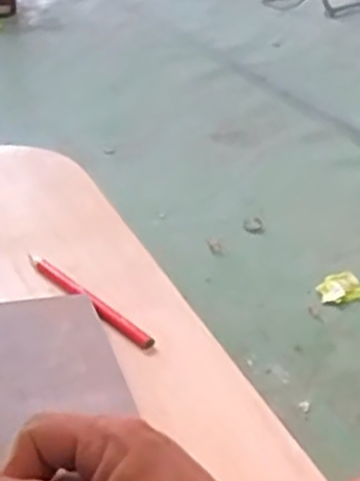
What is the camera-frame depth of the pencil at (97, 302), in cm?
58.7
